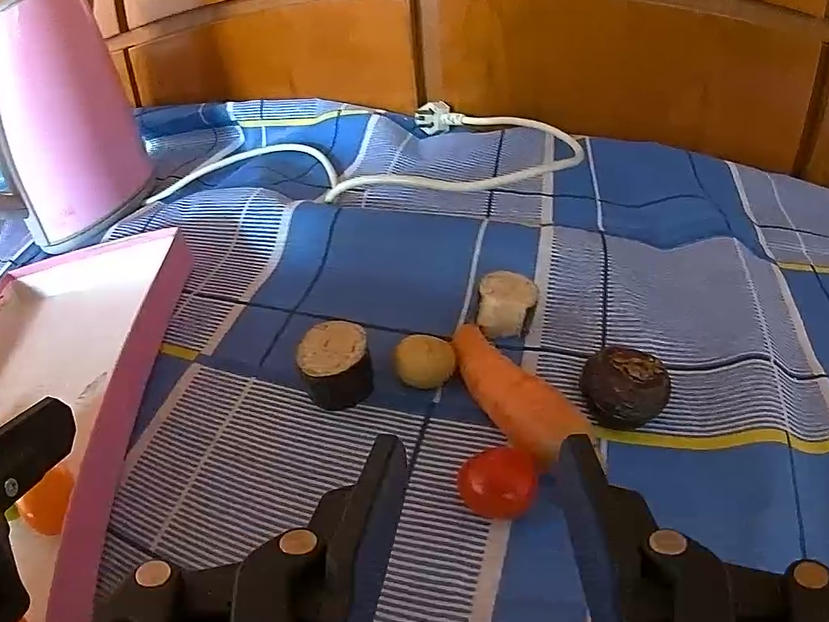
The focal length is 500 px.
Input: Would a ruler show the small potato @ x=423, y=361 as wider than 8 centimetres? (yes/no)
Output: No
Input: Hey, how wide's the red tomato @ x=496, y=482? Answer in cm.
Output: I'd estimate 3.1 centimetres.
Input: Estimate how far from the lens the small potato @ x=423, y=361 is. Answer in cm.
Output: It's roughly 22.6 centimetres from the lens.
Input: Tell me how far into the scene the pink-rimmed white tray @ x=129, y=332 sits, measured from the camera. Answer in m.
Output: That's 0.207 metres.
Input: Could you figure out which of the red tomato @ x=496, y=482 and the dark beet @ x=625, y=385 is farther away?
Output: That's the dark beet.
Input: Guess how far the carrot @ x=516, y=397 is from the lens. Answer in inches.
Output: Depth: 8.0 inches.
